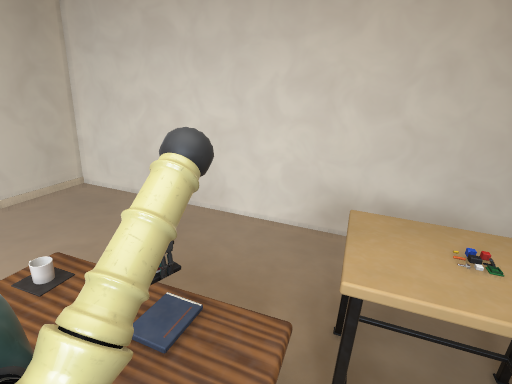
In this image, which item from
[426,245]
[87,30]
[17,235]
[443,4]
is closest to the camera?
[426,245]

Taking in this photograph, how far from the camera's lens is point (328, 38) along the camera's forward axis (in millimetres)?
2542

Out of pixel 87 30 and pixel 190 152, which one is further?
pixel 87 30

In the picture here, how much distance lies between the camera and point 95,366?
0.387m

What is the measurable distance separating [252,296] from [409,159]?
5.897ft

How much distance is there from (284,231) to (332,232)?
19.57 inches

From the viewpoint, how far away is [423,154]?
2.561m

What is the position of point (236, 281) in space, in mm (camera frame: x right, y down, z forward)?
(-145, 663, 2194)

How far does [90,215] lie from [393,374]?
297.0cm

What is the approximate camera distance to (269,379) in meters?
0.995

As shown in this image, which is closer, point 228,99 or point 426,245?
point 426,245

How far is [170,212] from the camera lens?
53.3 cm

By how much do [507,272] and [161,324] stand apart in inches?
51.67

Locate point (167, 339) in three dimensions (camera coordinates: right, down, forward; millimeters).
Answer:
(-325, 542, 1088)

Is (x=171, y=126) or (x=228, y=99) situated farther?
(x=171, y=126)

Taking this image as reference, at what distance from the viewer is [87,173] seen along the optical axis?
12.942ft

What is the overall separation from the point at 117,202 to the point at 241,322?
9.012 feet

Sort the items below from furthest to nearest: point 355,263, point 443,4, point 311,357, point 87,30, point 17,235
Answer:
point 87,30 > point 17,235 > point 443,4 > point 311,357 > point 355,263

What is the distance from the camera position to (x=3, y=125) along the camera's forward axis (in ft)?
9.837

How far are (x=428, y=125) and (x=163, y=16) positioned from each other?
2.706 meters

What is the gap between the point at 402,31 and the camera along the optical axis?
7.727 feet

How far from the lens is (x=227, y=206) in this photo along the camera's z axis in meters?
3.373

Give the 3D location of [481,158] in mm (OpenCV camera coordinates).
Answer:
(1851, -275, 2430)
